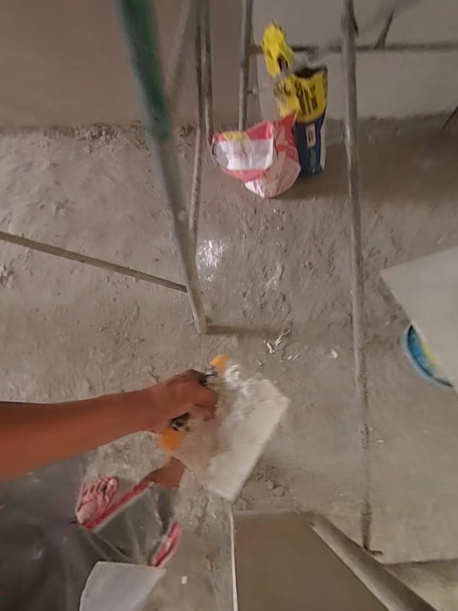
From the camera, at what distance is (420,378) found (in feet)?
3.816

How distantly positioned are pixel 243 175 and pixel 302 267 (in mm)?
506

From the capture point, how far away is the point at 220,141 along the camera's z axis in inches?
50.55

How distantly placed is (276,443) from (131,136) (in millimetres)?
1830

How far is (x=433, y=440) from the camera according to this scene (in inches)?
42.27

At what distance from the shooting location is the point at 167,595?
0.857m

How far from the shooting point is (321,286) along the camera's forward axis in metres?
1.318

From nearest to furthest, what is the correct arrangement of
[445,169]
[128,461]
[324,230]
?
[128,461] → [324,230] → [445,169]

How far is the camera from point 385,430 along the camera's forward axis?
1079mm

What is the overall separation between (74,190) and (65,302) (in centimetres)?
70.0

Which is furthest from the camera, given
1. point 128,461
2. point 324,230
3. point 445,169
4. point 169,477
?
point 445,169

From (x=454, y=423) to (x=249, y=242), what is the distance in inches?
44.37

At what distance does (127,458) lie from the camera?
101.0cm

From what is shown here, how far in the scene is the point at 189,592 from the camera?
2.881 ft

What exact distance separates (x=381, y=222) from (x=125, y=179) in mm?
1401

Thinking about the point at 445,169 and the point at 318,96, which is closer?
the point at 318,96

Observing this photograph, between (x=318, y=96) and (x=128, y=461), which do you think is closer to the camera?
(x=128, y=461)

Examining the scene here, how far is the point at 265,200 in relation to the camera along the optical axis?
4.980 feet

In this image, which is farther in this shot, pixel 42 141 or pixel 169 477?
pixel 42 141

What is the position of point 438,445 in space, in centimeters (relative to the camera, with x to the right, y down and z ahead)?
(78.1, 52.4, 106.7)

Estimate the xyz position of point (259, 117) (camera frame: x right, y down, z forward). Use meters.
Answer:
(0.155, -0.951, 1.447)

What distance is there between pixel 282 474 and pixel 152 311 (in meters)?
0.828

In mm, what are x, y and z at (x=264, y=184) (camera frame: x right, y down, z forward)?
(177, -603, 1422)
